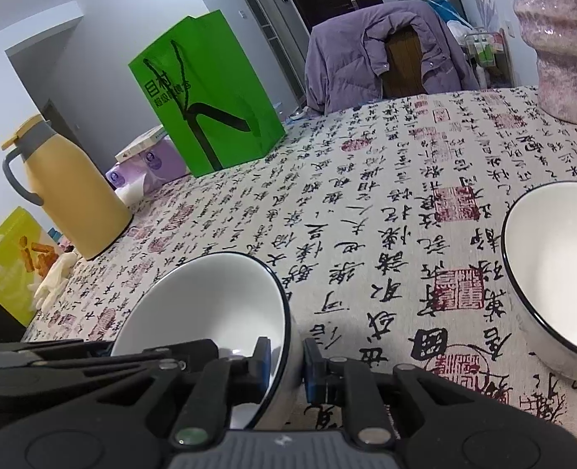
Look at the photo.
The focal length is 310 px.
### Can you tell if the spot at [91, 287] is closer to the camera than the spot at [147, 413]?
no

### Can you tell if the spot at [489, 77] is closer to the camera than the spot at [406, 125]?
no

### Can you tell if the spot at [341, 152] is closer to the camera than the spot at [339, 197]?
no

